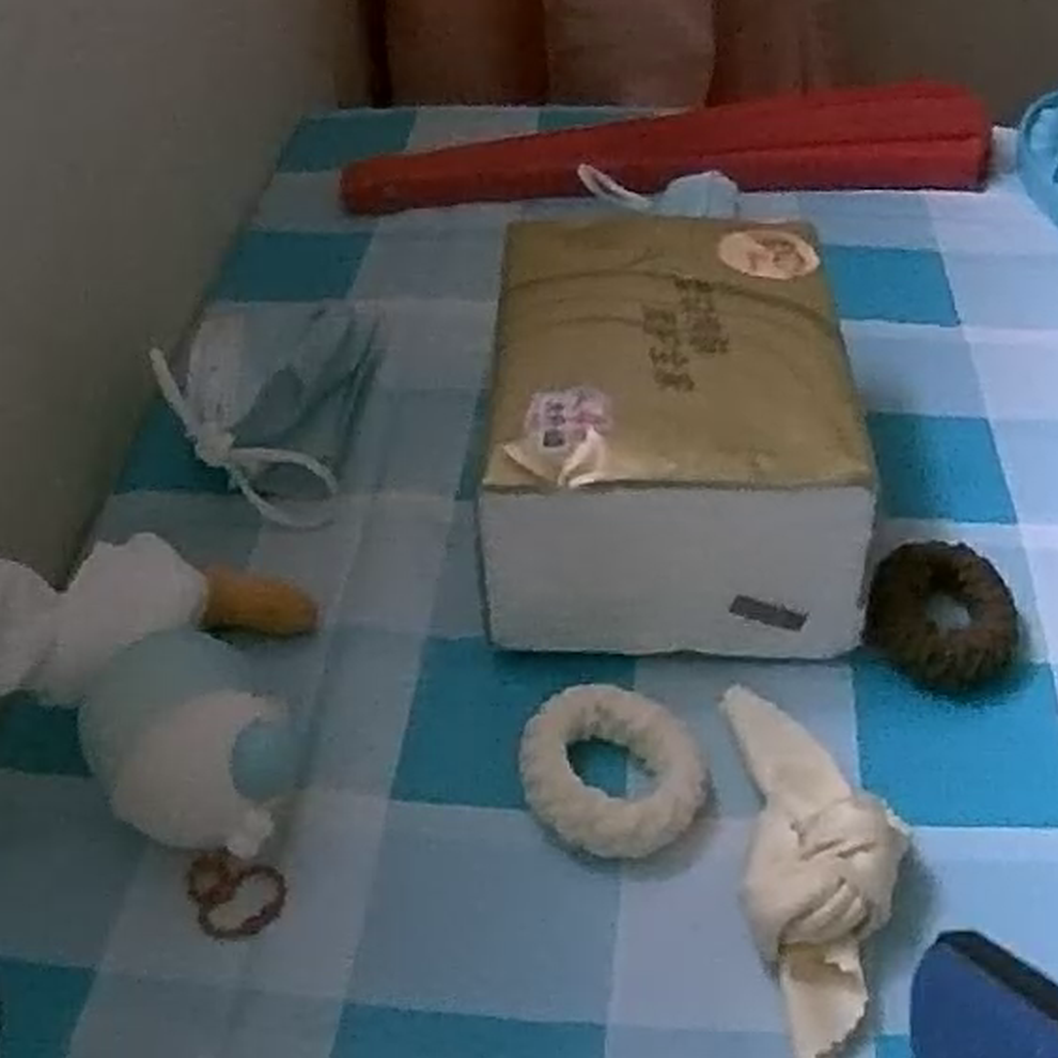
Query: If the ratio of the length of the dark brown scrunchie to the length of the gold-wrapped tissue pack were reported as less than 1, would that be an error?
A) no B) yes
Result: A) no
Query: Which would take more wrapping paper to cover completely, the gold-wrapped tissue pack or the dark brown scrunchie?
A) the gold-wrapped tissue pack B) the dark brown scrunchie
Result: A) the gold-wrapped tissue pack
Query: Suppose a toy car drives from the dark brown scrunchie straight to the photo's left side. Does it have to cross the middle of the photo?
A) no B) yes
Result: B) yes
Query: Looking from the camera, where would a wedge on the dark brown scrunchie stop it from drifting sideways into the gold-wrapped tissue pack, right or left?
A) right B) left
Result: B) left
